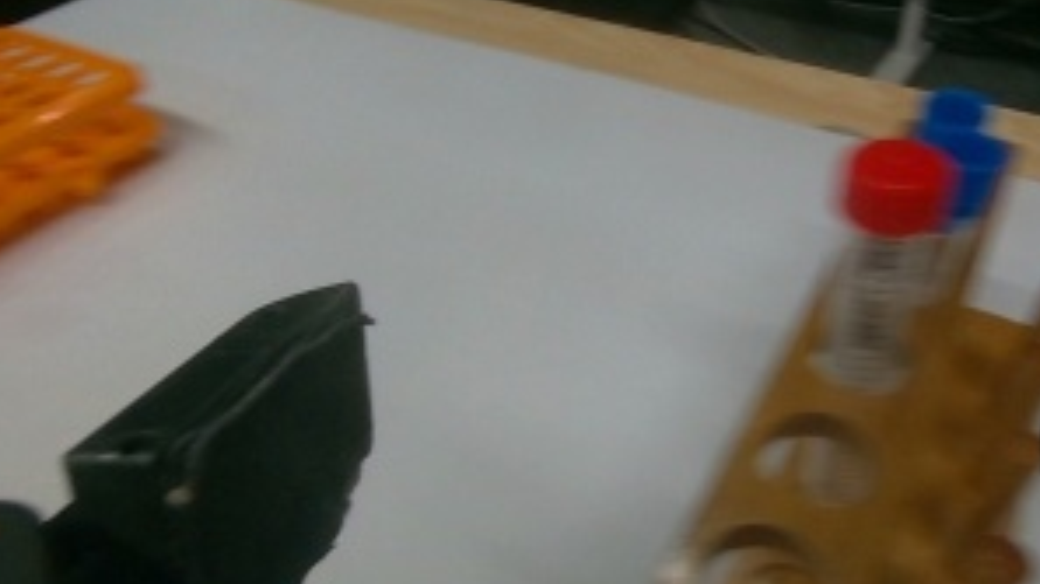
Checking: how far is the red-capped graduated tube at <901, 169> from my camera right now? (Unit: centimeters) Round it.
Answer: It's roughly 14 centimeters from the lens.
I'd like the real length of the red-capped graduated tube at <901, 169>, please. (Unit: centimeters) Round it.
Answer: Maybe 5 centimeters.
